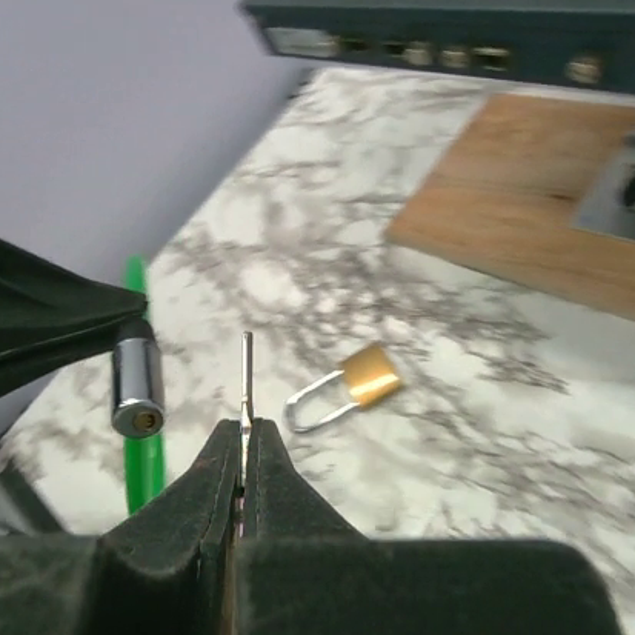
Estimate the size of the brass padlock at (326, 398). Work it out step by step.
True size ≈ 11.6 cm
Edges: (287, 421), (390, 364)
Size in pixels = √((390 − 287)² + (421 − 364)²) = 118 px
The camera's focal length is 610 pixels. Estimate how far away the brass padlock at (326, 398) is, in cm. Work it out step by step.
Distance = focal length × true size ÷ size in pixels = 610 × 11.6 ÷ 118 = 60.0 cm
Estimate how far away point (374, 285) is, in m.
0.634
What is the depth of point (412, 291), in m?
0.606
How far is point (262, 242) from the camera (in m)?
0.752
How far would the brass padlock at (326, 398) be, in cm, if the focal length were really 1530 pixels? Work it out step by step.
Distance = focal length × true size ÷ size in pixels = 1530 × 11.6 ÷ 118 = 150.4 cm
